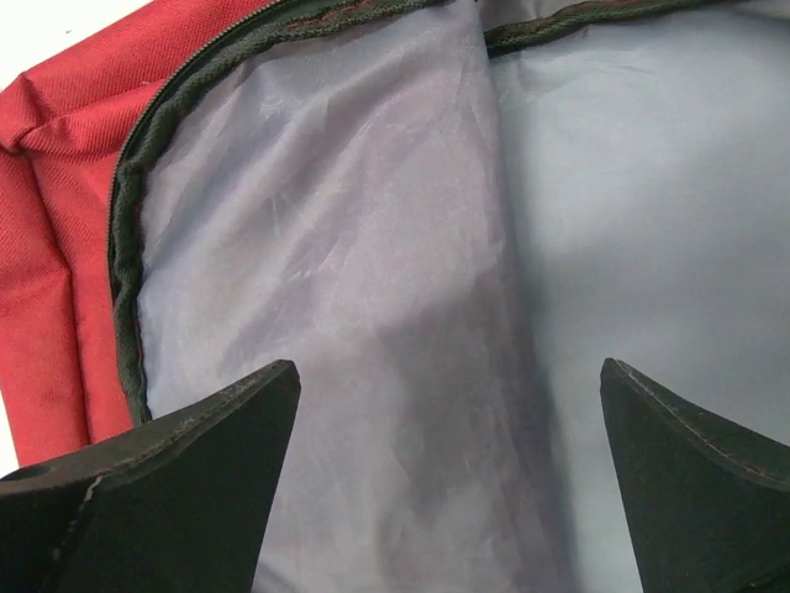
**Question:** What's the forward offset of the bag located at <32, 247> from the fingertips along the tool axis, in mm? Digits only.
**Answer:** 92

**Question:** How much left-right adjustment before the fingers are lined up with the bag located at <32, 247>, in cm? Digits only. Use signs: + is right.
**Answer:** -19.1

